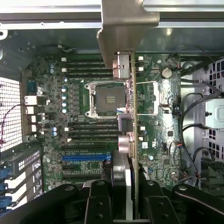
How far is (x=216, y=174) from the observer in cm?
30.3

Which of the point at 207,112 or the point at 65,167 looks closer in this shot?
the point at 207,112

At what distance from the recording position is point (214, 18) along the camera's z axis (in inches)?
8.61

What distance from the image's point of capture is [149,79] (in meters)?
0.368

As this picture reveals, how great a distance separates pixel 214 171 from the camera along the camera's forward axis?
30.3cm

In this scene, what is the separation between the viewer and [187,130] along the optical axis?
384 mm

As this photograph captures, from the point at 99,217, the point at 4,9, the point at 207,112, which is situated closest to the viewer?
the point at 99,217

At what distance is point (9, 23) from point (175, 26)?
19.6 cm

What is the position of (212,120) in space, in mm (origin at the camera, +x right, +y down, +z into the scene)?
(163, 13, 292)

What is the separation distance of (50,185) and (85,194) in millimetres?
315

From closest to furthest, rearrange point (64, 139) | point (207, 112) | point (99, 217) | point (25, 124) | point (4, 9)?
point (99, 217), point (4, 9), point (207, 112), point (25, 124), point (64, 139)

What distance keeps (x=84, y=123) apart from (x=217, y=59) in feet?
0.949

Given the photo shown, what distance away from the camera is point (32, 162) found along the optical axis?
0.328 meters

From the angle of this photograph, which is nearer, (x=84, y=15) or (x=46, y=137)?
(x=84, y=15)

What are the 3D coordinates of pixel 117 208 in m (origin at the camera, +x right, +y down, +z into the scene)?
(0.003, 0.058, 0.109)

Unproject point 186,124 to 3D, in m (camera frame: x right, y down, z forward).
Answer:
(0.156, 0.027, 0.381)

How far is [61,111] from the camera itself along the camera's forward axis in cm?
37.0

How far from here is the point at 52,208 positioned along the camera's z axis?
8.6 cm

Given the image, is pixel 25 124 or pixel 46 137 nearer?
pixel 25 124

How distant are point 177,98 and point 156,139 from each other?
0.306ft

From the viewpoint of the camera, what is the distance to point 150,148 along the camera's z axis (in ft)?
1.227

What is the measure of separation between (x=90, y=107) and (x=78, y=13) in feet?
0.609

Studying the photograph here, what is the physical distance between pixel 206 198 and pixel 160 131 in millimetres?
287
